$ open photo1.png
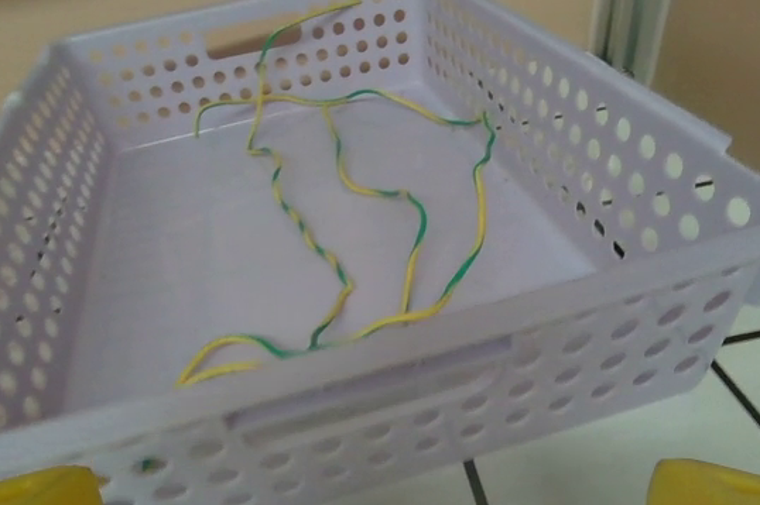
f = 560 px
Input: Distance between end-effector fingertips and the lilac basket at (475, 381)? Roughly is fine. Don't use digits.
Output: seven centimetres
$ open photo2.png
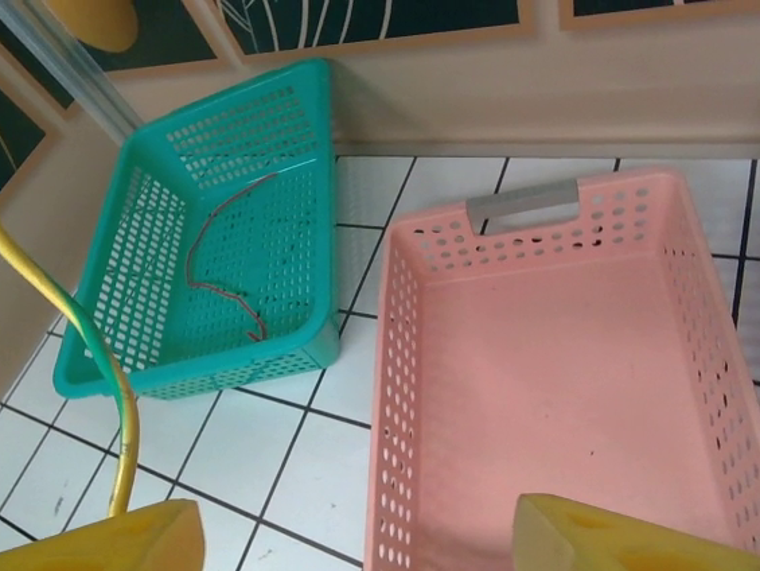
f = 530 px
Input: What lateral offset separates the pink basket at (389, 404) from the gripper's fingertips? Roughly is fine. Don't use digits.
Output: right three centimetres
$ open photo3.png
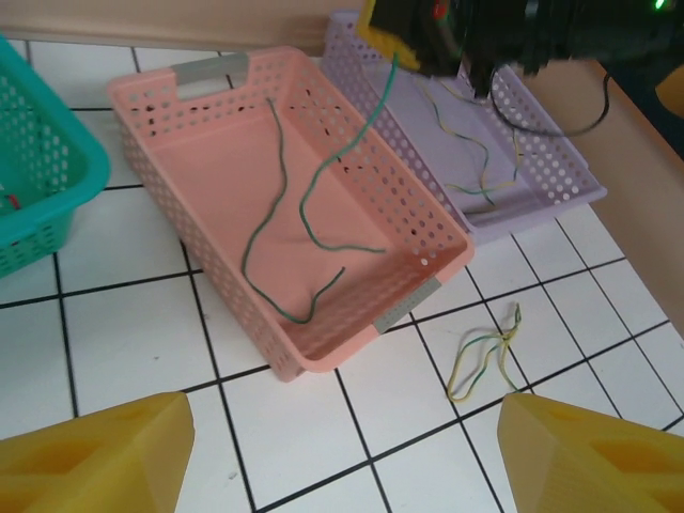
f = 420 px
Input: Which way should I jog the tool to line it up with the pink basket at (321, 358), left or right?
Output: left
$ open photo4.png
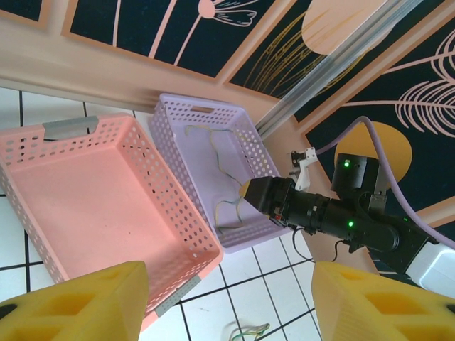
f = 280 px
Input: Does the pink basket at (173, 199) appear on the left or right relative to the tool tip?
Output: left
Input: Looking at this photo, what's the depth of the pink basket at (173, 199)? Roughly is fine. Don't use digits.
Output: forty-seven centimetres
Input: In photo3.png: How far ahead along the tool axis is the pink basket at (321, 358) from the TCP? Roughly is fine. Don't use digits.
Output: sixteen centimetres
